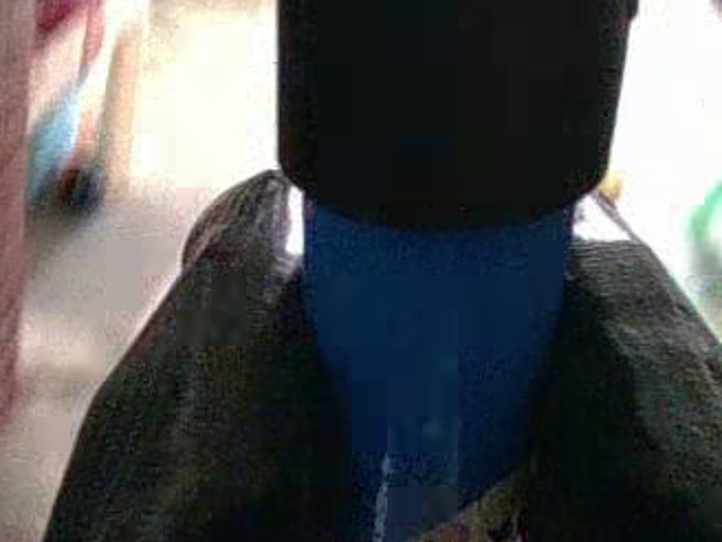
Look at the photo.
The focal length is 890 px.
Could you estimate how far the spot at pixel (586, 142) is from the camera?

~6.3 cm

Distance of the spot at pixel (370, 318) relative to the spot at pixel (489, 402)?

~1.2 cm

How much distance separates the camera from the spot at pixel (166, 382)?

~6.1 cm

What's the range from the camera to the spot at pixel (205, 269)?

~7.0 cm

